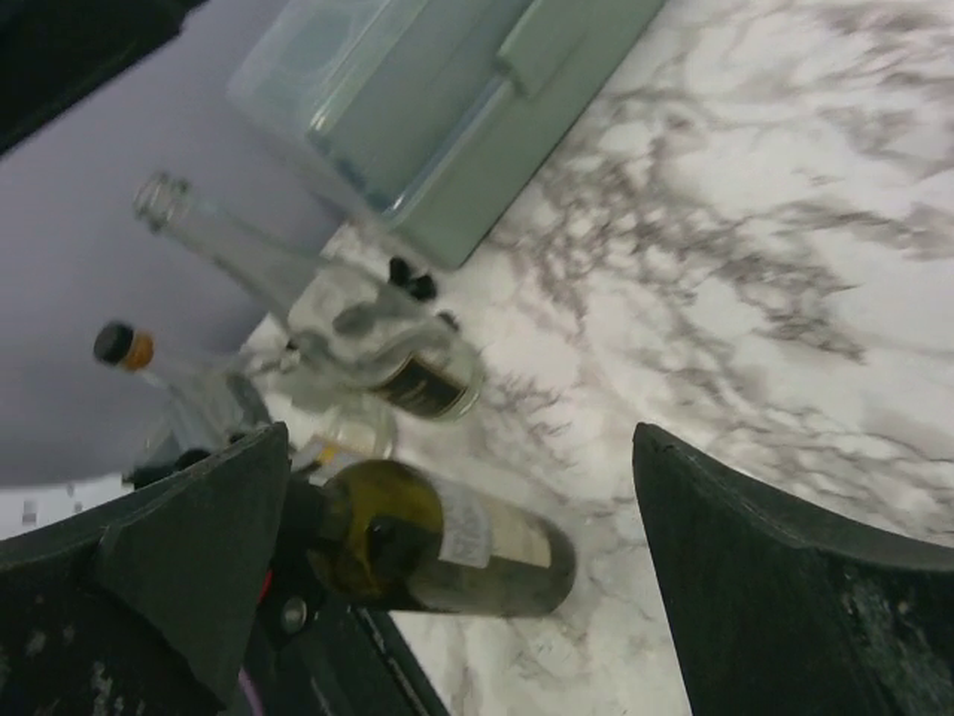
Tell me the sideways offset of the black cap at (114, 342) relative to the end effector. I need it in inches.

8.9 left

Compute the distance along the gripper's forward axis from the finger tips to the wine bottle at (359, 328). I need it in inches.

8.0

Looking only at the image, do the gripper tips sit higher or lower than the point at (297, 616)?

higher

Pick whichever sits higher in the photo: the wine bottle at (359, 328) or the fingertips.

the wine bottle at (359, 328)

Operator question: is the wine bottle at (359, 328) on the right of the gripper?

no

